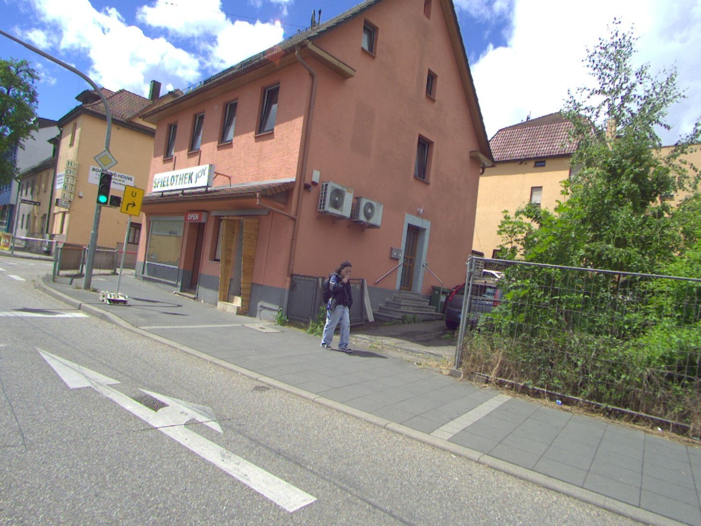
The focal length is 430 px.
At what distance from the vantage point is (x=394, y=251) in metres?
13.3

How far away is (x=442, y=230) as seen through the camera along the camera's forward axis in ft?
50.0

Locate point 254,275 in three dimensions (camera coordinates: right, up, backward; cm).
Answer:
(-253, -32, -1148)

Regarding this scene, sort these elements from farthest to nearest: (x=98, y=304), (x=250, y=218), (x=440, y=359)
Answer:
1. (x=250, y=218)
2. (x=98, y=304)
3. (x=440, y=359)

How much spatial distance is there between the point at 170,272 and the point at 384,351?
9860 millimetres

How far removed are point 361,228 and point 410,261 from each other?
2.95m

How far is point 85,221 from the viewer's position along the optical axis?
26.2 m

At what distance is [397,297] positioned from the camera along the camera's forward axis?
13528 millimetres

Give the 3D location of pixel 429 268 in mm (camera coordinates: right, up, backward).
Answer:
(2711, -207, -14812)

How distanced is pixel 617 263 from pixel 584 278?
2.56 feet

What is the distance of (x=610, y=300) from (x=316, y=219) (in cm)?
680

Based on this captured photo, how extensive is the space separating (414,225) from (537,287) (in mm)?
7787

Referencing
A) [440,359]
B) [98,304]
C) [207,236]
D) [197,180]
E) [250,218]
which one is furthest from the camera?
[207,236]

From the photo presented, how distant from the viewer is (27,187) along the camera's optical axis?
121 ft

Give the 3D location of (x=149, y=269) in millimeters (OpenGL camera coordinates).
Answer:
(-7656, -248, -16656)

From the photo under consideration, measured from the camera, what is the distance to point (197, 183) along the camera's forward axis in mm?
12582

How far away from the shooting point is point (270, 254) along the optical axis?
1110 cm

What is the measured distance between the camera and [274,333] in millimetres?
9086

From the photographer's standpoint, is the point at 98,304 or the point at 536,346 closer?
the point at 536,346

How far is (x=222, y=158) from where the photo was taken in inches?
531

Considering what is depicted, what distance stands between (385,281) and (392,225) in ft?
5.47

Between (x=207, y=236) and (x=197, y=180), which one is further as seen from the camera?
(x=207, y=236)

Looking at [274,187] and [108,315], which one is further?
[274,187]
